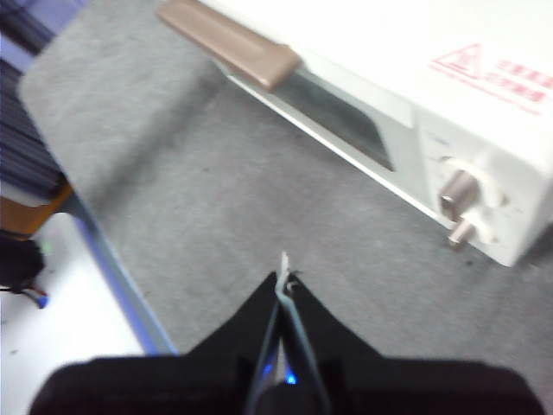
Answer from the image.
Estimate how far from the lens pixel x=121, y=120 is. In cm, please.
Its depth is about 56.1 cm.
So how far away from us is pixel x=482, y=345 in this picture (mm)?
It's roughly 303 mm from the lens.
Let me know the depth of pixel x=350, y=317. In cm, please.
The depth is 34.8 cm.
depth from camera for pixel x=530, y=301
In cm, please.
Close to 30.1 cm.
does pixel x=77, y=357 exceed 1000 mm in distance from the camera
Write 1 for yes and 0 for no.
0
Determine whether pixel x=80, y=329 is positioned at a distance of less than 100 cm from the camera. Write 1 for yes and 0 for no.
1
